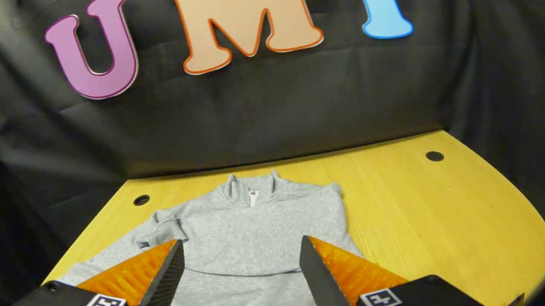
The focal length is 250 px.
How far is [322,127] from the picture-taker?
62.4cm

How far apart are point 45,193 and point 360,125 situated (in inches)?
41.31

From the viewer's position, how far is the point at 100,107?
20.06 inches

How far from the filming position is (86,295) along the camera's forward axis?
0.181 ft

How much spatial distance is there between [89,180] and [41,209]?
28.1 cm

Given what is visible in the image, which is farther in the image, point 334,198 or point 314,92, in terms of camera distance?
point 314,92

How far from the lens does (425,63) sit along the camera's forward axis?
572 millimetres

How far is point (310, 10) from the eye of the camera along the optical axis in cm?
48.7

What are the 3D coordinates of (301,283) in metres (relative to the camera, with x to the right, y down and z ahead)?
(0.050, 0.221, 0.306)

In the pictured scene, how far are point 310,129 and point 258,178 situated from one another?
0.647 ft

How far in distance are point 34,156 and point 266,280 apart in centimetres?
79.3

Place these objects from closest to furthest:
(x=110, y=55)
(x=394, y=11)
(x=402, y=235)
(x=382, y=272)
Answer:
1. (x=382, y=272)
2. (x=402, y=235)
3. (x=110, y=55)
4. (x=394, y=11)

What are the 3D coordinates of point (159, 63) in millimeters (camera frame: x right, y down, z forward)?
(-263, -241, 483)

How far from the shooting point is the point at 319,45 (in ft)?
1.744

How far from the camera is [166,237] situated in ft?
1.403

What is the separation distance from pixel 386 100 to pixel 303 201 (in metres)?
0.405

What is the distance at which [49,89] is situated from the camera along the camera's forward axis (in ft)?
1.382

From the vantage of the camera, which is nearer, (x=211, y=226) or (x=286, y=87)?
(x=211, y=226)

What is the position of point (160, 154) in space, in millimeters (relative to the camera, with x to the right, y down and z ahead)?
(-316, 8, 626)

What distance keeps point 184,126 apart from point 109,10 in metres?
0.404

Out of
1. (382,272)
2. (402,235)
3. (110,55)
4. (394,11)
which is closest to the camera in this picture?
(382,272)

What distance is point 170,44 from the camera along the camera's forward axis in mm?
463

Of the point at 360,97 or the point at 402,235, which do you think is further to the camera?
the point at 360,97
